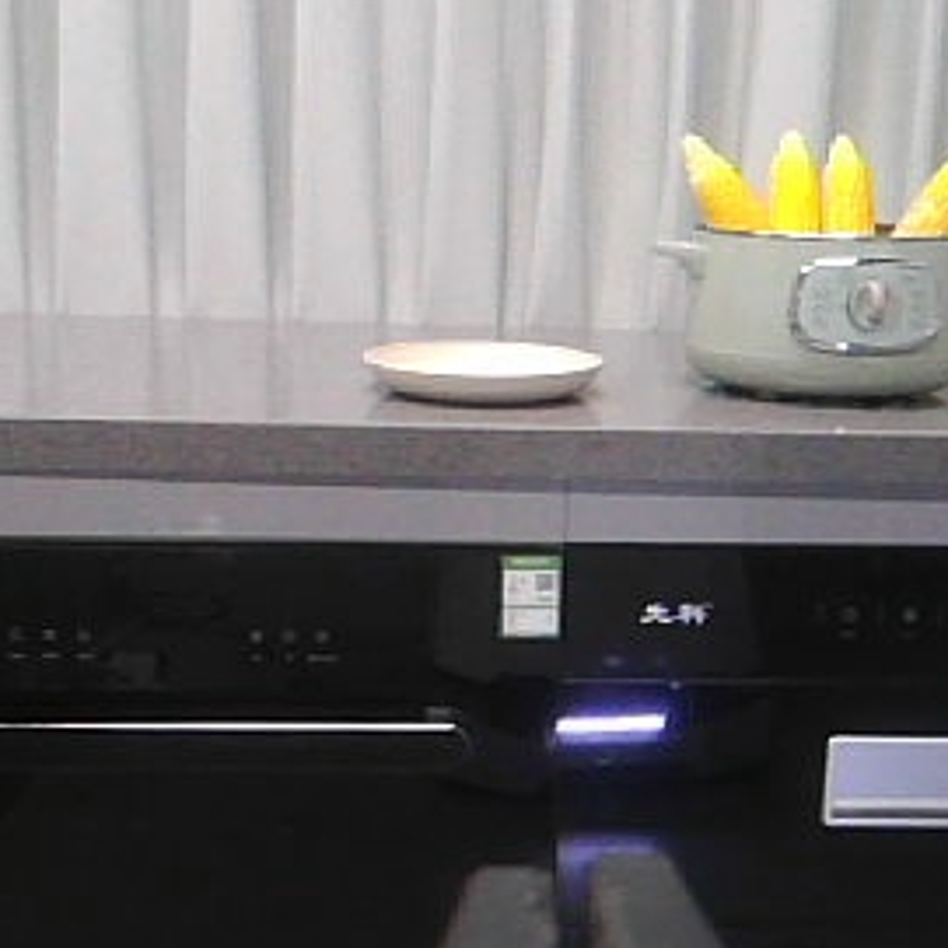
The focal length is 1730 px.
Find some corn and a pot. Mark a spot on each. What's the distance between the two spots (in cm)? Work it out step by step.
Corn: at (729, 204), depth ≈ 143.2 cm
Pot: at (792, 309), depth ≈ 135.5 cm
Gap in the image plane ≈ 10.6 cm
Depth gap = 143.2 − 135.5 = 7.7 cm
Straight-line distance = √(gap in the image plane² + depth gap²) = √(10.6² + 7.7²) = 13.1 cm
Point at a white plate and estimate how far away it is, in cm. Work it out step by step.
Position in the image: (505, 372)
Edges: (376, 370), (596, 370)
Apparent span = 596 − 376 = 220 px
True span ≈ 17.2 cm
Distance from the camera = focal length × true span ÷ apparent span = 1730 × 17.2 ÷ 220 = 135.3 cm
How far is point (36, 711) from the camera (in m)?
1.285
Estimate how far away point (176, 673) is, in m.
1.288
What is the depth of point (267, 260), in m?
1.850
